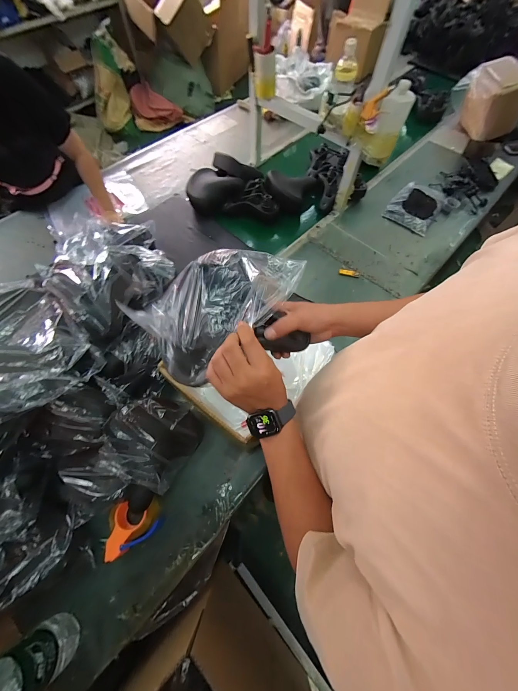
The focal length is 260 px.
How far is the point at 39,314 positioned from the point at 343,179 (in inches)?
45.62

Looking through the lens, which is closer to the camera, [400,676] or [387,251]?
[400,676]

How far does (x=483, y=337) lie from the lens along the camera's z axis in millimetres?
188

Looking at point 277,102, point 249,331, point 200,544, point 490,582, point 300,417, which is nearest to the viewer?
point 490,582

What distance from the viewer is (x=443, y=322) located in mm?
235

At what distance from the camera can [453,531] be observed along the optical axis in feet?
0.52

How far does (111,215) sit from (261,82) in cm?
82.3

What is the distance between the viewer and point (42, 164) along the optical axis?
0.98 m

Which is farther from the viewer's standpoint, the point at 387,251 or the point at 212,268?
the point at 387,251

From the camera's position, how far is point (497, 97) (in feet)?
4.10

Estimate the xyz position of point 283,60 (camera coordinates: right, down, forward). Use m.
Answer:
(0.139, -1.619, 1.489)

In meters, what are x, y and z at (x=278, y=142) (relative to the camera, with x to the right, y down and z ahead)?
(0.106, -1.131, 1.458)

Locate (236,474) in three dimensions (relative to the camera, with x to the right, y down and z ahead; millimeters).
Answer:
(-64, 374, 762)

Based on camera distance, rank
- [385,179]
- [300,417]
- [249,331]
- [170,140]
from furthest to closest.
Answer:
[170,140] → [385,179] → [300,417] → [249,331]

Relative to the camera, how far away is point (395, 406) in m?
0.23

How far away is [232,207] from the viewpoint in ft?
3.78

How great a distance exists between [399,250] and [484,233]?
1.49m

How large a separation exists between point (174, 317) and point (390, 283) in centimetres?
94.5

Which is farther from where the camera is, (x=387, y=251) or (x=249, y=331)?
(x=387, y=251)

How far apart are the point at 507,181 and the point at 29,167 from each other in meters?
2.13

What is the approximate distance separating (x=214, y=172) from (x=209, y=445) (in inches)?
45.11

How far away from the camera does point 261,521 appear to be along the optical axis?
1275 millimetres

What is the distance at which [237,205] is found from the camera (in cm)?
114.4
